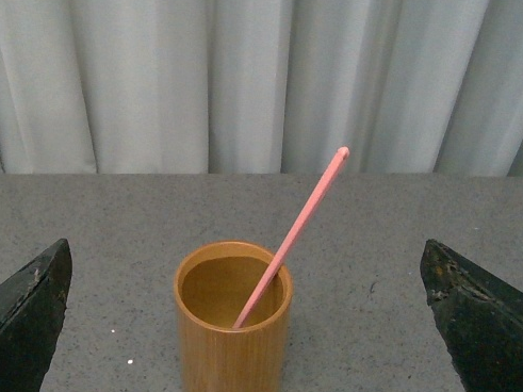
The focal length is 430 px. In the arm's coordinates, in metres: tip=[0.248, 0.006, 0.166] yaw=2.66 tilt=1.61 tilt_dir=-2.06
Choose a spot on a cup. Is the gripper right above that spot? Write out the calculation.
Cup: at (231, 368)
Spot straight below the gripper: below the image
Gap right in the image ~ 0.005 m
Gap up in the image ~ 0.102 m
Image right, in the arm's axes = (cos(yaw), sin(yaw)) = (cos(2.66), sin(2.66)) = (-0.886, 0.463)
Image up, in the arm's axes = (-sin(yaw), cos(yaw)) = (-0.463, -0.886)
Move = gap right * image right + gap up * image up = 0.005 * (-0.886, 0.463) + 0.102 * (-0.463, -0.886) = (-0.052, -0.088) m
Target = tip + move = (0.248, 0.006) + (-0.052, -0.088) = (0.196, -0.082) m
Length of the move = sqrt((-0.052)**2 + (-0.088)**2) = 0.102 m
Lined up (within 0.02 m)? 0.102 >= 0.02, so no
